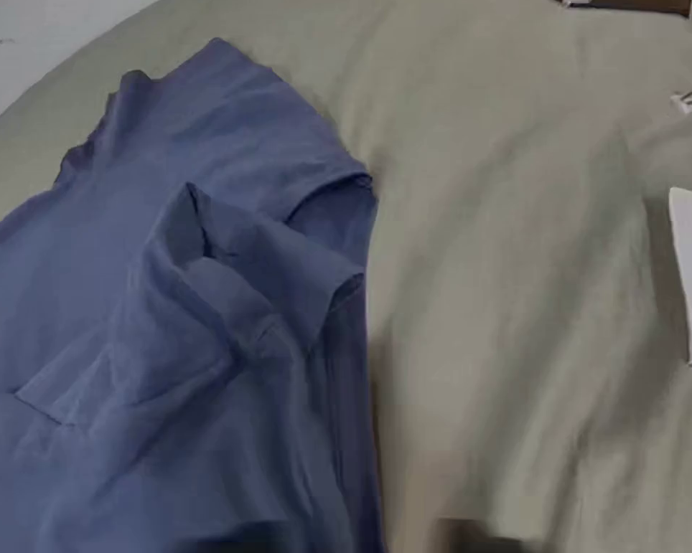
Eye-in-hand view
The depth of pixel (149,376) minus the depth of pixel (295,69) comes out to -15.3 cm.
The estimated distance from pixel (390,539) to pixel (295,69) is 32.9 cm.
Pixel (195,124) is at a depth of 29.9 cm.
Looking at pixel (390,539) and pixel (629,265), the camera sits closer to pixel (390,539).
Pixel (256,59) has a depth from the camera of 34.6 cm.
